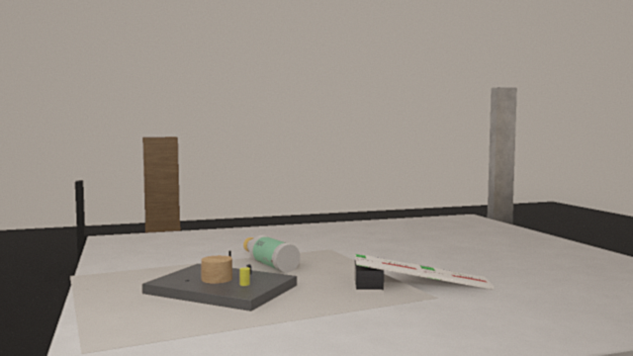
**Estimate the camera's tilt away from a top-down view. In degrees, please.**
About 84°.

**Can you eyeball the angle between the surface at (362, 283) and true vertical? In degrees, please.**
About 0°.

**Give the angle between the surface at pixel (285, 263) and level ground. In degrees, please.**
About 90°.

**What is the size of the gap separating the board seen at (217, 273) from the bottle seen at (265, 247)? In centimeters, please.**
About 5 centimeters.

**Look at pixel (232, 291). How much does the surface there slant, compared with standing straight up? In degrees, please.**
About 90°.

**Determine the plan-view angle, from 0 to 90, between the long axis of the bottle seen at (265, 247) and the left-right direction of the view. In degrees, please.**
About 55°.

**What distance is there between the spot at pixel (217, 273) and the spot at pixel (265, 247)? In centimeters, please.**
About 17 centimeters.

